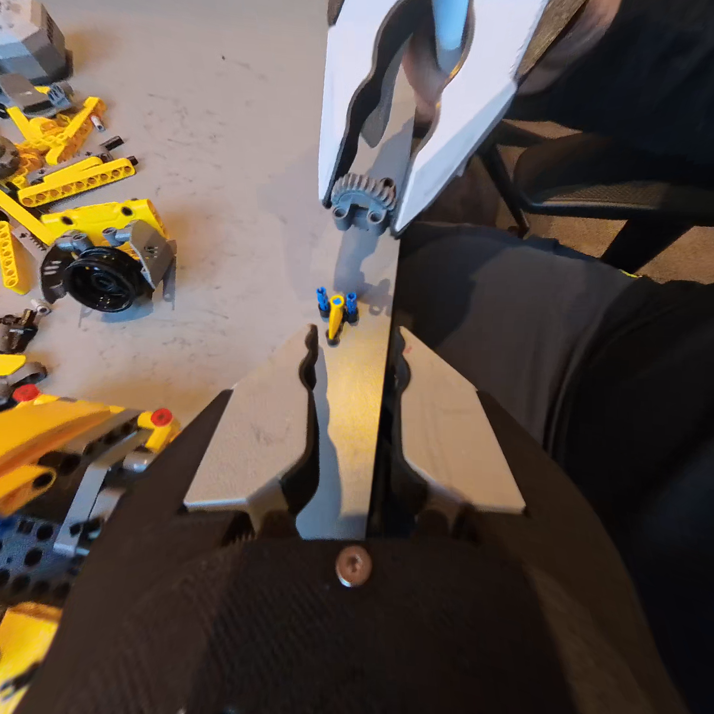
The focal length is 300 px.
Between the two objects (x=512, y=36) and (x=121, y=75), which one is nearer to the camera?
(x=512, y=36)

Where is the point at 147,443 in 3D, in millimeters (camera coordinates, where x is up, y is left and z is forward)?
(-36, 89, 126)

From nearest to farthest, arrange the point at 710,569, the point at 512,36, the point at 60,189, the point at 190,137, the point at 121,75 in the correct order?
the point at 512,36 → the point at 710,569 → the point at 60,189 → the point at 190,137 → the point at 121,75

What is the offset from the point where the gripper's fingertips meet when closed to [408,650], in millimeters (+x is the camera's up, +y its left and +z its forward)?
(-55, -7, -111)

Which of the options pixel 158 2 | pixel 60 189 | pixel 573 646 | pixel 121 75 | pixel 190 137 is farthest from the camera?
pixel 158 2

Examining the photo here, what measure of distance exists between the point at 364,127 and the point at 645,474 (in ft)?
0.789

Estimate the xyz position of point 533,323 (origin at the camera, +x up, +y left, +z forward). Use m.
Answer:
(0.029, -0.154, 0.262)

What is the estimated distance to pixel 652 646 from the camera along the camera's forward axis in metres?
0.045

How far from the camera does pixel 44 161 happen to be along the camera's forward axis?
222 mm

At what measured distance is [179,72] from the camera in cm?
25.6

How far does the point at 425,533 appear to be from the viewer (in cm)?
5.7

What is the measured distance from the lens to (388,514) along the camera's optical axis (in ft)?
0.493

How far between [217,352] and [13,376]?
0.104 m

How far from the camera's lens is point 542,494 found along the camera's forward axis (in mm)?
65

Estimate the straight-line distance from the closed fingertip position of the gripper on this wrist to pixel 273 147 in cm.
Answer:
17.1

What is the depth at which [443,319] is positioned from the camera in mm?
270

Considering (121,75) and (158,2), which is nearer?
(121,75)

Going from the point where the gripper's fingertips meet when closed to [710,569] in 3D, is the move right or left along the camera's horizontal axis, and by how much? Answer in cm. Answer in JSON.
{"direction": "right", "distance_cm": 16.2}

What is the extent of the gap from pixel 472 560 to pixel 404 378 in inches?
2.30

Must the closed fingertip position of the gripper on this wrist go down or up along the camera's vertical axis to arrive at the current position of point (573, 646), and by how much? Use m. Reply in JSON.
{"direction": "down", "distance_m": 0.055}

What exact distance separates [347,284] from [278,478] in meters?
0.137

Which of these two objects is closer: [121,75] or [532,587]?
[532,587]

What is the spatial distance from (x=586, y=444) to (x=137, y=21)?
1.736ft

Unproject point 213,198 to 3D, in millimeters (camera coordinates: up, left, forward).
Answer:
(110, 100, 208)

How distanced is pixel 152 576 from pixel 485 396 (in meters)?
0.088

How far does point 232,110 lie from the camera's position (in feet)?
0.784

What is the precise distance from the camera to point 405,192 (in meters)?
0.119
